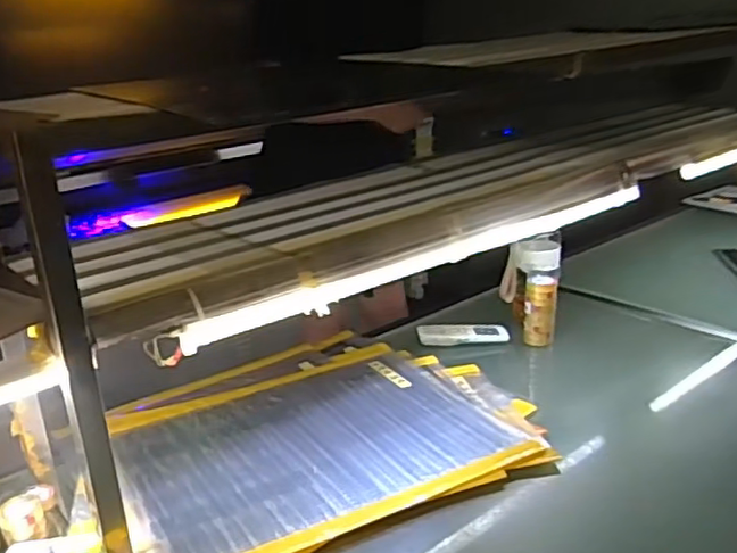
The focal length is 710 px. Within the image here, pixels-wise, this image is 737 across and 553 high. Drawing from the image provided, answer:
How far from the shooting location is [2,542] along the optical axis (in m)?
0.780

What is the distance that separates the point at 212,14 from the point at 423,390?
187.4 centimetres

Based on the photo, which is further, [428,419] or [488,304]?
[488,304]

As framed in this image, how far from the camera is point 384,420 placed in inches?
41.64

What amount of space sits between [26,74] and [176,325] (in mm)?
1748

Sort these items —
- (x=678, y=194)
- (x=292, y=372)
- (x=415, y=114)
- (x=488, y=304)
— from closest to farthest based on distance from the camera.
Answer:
(x=292, y=372) < (x=488, y=304) < (x=415, y=114) < (x=678, y=194)

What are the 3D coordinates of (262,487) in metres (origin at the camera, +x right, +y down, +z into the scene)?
(-0.141, 0.276, 0.900)

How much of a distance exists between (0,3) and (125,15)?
44.0 centimetres

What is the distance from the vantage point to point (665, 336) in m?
1.567

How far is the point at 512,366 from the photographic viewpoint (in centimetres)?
142.9

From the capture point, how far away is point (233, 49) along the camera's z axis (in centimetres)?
256.4

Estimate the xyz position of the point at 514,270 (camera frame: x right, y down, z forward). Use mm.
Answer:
(266, -9, 1371)

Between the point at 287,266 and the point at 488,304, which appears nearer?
the point at 287,266

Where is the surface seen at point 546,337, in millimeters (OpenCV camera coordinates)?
(313, 113, 1318)

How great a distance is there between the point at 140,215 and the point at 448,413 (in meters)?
1.698

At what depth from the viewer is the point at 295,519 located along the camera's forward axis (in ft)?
2.765

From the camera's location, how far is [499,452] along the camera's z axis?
3.177ft

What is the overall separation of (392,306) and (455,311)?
1.500ft

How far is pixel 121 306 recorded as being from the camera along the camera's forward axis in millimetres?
703

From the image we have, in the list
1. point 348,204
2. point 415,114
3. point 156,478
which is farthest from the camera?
point 415,114

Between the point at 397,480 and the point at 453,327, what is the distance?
450 mm

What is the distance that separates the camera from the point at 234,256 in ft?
2.723

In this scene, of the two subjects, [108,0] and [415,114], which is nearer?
[415,114]
